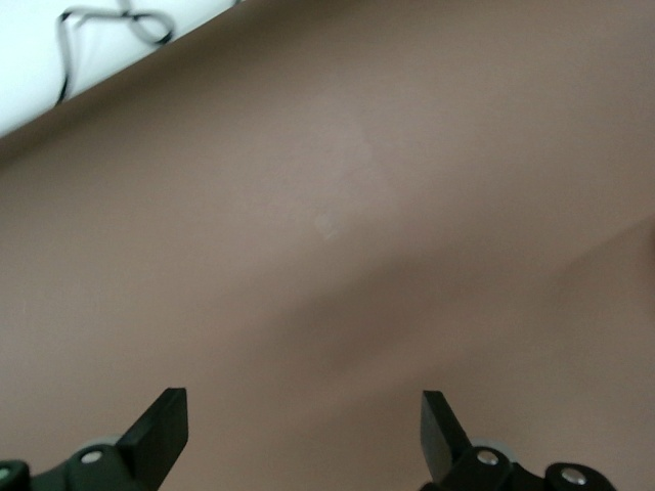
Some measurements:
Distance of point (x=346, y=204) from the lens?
approximately 18.7 inches
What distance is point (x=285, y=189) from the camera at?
approximately 18.7 inches
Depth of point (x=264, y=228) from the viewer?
approximately 19.0 inches
